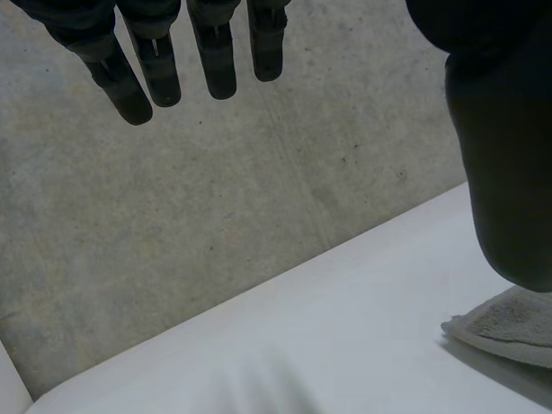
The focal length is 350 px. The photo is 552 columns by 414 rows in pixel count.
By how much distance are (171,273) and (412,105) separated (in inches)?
23.39

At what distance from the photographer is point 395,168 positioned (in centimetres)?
73.8

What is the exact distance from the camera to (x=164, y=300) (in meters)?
0.622

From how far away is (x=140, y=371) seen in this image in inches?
18.98

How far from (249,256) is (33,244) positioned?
0.360 m

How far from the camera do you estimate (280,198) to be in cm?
67.7

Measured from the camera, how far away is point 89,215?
0.596 meters

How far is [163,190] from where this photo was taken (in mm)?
625

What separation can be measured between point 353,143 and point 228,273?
0.356 m

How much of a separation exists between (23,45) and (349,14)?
591 millimetres

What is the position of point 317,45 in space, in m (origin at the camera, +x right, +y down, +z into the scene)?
(0.083, -0.319, 0.700)

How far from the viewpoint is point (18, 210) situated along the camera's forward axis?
0.570m

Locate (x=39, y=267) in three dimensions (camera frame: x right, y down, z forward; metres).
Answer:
(-0.390, 0.100, 0.576)

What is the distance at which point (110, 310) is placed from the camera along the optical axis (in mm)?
600

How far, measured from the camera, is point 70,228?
58.8 cm

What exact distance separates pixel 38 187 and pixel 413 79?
74.5 centimetres

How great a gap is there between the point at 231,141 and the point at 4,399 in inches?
20.71

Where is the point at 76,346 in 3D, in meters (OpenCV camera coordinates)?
(-0.336, 0.236, 0.586)
